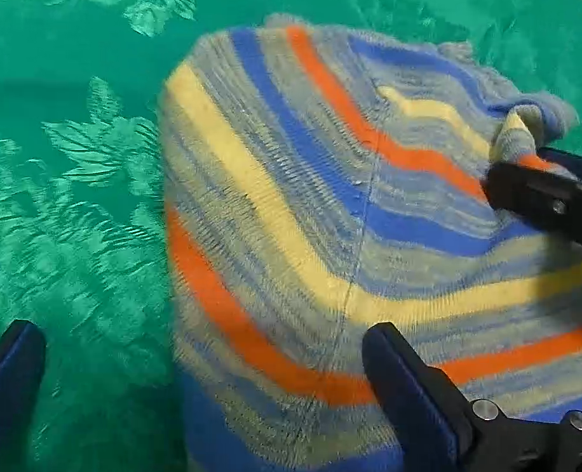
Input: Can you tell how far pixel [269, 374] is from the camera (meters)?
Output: ~0.094 m
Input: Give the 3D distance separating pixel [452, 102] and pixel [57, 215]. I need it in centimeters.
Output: ~16.2 cm
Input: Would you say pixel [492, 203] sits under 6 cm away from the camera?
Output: no
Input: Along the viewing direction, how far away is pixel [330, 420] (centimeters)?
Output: ~9.2 cm
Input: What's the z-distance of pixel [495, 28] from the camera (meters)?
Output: ~0.236 m
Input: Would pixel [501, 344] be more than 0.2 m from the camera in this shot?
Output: no
